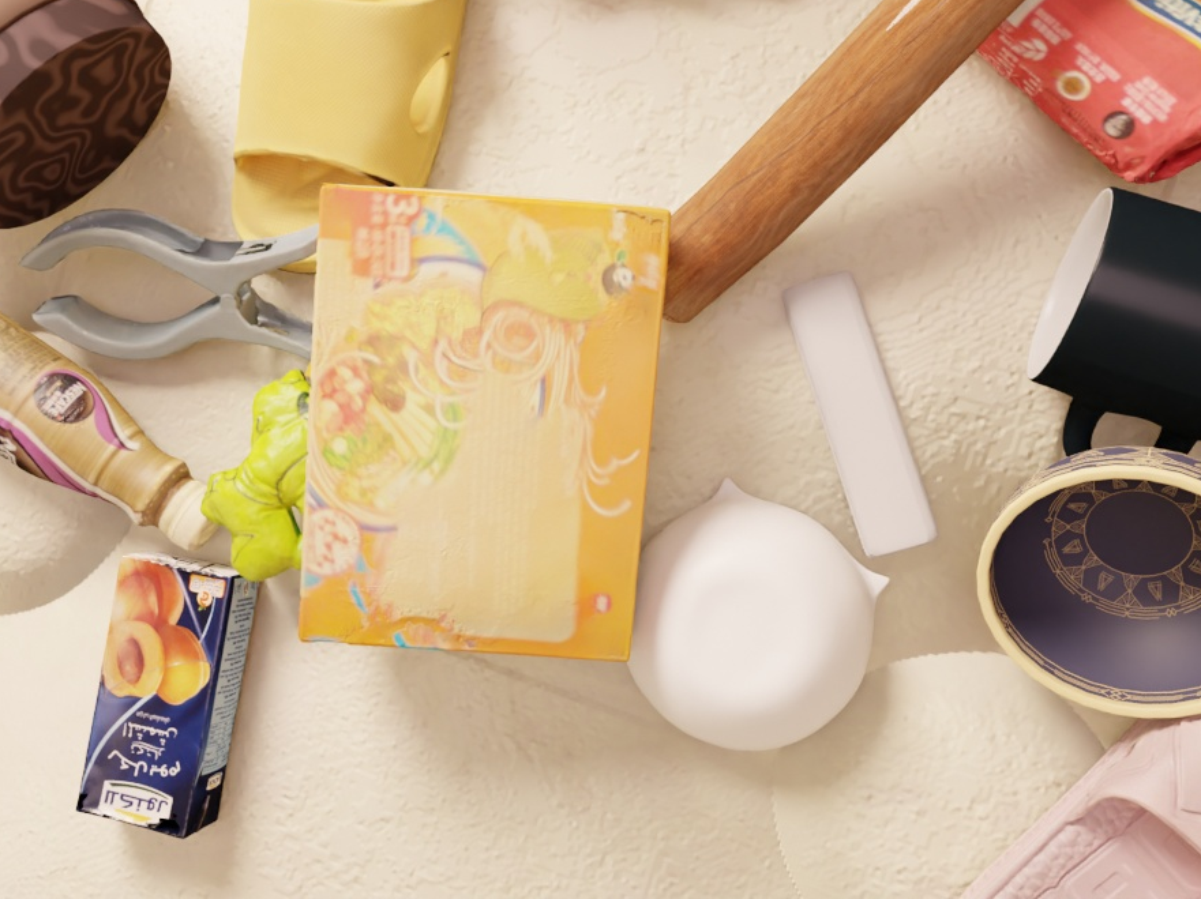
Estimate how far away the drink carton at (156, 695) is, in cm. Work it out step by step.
Edges: (189, 560), (142, 827)
Actual span ≈ 13.4 cm
Span in the image = √((189 − 142)² + (827 − 560)²) = 271 px
Focal length ≈ 1250 px
Distance = focal length × actual span / span in the image = 1250 × 13.4 / 271 = 61.8 cm
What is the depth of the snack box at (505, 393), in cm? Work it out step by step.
Edges: (478, 193), (478, 652)
Actual span ≈ 20.3 cm
Span in the image = 652 − 193 = 459 px
Distance = focal length × actual span / span in the image = 1250 × 20.3 / 459 = 55.3 cm
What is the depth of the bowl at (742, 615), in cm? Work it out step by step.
Edges: (639, 569), (866, 670)
Actual span ≈ 11.1 cm
Span in the image = √((866 − 639)² + (670 − 569)²) = 248 px
Distance = focal length × actual span / span in the image = 1250 × 11.1 / 248 = 55.9 cm
